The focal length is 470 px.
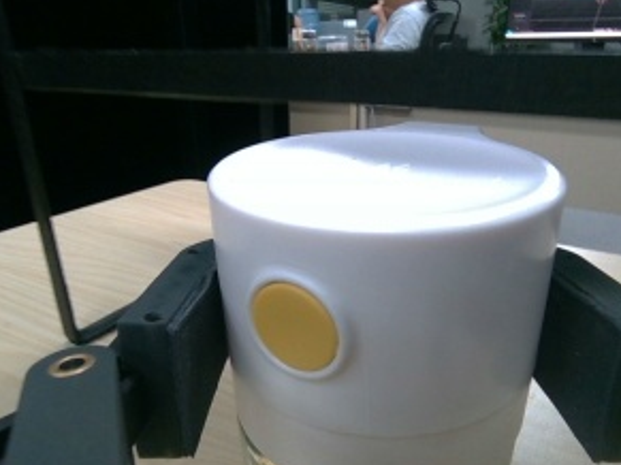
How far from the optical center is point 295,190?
0.070m

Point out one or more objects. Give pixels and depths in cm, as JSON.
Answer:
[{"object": "white lid", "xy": [387, 246], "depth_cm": 5.7}]

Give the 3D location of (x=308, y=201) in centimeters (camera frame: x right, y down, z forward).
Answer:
(0.0, -0.4, 6.5)

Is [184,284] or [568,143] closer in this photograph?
[184,284]

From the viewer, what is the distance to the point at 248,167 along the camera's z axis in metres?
0.083

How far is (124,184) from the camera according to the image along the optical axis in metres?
1.299

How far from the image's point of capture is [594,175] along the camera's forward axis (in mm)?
1165

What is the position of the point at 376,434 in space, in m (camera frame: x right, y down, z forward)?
(0.010, 0.030, 0.068)

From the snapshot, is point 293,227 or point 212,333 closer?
point 293,227

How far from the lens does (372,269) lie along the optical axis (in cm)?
5.9

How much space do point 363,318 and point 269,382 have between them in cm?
2.3

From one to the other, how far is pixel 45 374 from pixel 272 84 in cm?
10.6

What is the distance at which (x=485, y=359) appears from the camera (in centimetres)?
6.7

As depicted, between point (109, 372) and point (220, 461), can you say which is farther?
point (220, 461)

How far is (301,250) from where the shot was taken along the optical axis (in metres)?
0.061

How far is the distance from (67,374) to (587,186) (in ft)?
4.459

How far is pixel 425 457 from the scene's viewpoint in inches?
2.77
